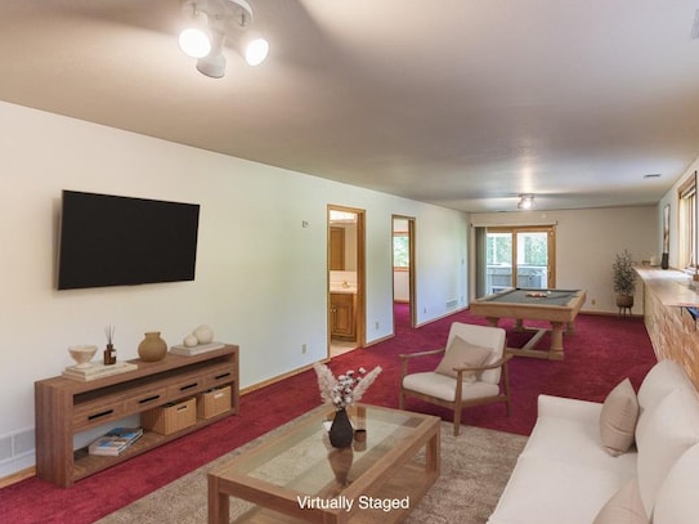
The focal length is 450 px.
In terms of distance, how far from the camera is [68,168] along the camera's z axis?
3.21 metres

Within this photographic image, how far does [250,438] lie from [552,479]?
2.31 metres

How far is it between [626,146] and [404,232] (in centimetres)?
754

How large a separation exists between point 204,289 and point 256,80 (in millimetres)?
2348

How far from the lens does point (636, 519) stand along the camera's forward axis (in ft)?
4.39

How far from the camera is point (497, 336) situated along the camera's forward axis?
3.95 metres

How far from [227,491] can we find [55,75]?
7.59 feet

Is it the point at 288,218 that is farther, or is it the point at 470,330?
the point at 288,218

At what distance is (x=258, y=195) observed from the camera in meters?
4.82

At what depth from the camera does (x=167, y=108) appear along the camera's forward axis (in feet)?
9.74

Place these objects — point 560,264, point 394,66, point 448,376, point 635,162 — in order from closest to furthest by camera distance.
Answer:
point 394,66 < point 448,376 < point 635,162 < point 560,264

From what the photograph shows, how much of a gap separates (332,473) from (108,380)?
69.2 inches

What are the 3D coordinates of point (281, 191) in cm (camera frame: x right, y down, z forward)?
(-78, -81, 513)

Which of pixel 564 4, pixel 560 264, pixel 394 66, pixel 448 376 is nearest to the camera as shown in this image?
pixel 564 4

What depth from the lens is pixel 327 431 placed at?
8.84 ft

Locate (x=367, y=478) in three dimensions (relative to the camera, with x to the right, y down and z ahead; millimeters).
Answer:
(85, 1017, 2122)

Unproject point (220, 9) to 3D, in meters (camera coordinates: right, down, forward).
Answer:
(-0.48, -0.95, 1.68)

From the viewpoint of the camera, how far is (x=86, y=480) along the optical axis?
2.91 meters

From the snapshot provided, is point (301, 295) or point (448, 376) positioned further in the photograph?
point (301, 295)

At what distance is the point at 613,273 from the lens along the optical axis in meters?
9.59

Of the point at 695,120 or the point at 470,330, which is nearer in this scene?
the point at 695,120

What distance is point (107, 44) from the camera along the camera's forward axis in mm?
2038

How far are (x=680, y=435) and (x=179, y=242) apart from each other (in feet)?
11.8
